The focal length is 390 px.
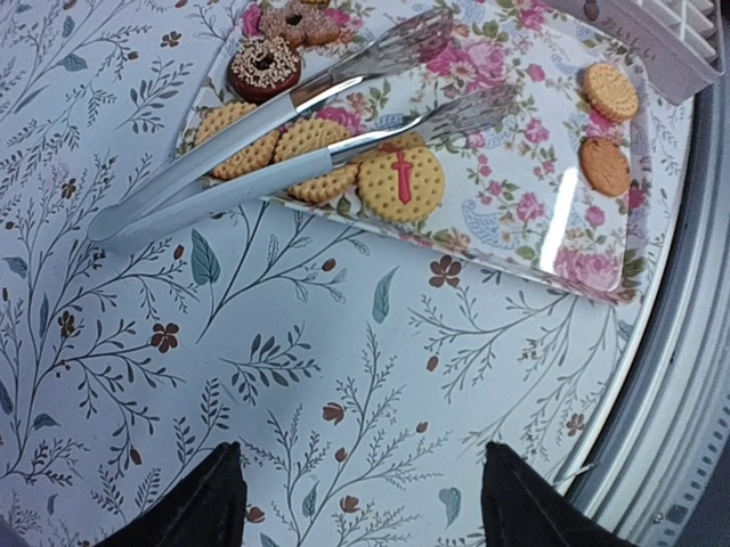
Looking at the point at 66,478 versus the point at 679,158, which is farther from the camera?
the point at 679,158

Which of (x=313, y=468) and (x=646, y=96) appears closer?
(x=313, y=468)

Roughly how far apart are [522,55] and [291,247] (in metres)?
0.208

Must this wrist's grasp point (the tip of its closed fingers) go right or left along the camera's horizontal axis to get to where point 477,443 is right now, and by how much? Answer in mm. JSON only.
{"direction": "right", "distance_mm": 66}

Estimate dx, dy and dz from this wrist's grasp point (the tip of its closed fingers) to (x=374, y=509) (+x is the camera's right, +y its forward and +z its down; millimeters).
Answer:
(7, 100, 87)

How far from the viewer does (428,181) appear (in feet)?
0.681

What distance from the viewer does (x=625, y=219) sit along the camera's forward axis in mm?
221

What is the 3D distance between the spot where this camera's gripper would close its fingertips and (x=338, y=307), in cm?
11.9

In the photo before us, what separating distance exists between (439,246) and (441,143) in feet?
0.217

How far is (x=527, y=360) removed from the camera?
0.685ft

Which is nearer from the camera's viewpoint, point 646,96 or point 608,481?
point 608,481

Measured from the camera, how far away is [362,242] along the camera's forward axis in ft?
0.699

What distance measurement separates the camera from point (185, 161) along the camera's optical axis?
0.195 m

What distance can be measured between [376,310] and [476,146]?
11.4 cm

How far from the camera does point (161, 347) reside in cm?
20.0

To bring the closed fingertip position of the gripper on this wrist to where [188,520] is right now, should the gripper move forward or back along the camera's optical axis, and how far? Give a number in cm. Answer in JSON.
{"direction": "back", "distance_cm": 3.4}

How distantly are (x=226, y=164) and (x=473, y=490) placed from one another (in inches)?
9.25

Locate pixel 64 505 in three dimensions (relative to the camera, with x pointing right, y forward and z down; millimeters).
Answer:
(-208, 180, 165)

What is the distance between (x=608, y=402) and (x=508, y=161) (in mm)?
170

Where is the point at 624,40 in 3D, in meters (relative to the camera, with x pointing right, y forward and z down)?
(0.211, 0.226, -0.183)

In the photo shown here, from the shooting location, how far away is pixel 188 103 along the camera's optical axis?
0.718 feet

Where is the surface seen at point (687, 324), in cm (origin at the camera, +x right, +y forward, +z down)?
(24.4, 21.9, 4.2)

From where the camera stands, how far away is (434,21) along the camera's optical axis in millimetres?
226

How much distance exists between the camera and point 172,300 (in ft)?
0.668

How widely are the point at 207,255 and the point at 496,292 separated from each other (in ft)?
0.543
